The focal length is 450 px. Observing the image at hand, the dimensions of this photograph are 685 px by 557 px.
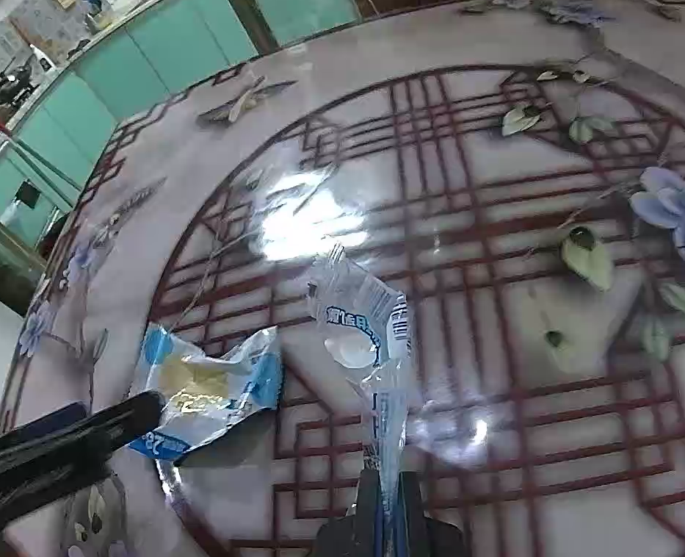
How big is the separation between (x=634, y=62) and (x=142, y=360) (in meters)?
0.454

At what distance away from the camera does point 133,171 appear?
50.1cm

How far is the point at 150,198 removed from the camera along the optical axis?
437mm

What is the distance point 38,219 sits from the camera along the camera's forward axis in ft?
6.061

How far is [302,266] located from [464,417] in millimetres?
143

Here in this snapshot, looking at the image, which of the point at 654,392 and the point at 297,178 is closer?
the point at 654,392

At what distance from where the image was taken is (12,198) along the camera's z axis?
169.9 centimetres

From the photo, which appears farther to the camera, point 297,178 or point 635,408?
point 297,178

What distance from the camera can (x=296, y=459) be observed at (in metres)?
0.211

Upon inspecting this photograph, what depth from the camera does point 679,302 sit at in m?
0.184

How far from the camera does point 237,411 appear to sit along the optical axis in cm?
22.9

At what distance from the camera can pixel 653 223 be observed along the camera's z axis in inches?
8.50

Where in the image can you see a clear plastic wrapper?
(363,333)

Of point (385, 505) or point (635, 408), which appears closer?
point (385, 505)

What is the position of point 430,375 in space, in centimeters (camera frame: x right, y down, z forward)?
(4.2, 4.7, 21.2)

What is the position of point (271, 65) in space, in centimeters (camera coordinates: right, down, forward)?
(-9.4, -27.6, 53.3)

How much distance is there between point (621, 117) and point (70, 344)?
48.4 cm

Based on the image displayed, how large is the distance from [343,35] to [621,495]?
555 mm
